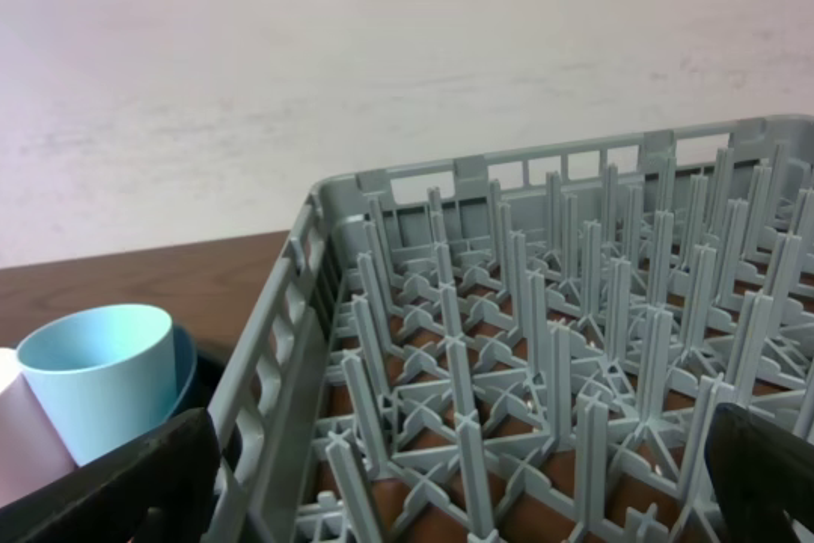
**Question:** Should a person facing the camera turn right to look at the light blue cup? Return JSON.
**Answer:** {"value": "yes"}

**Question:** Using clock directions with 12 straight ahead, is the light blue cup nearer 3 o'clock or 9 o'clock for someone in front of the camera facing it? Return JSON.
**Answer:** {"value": "3 o'clock"}

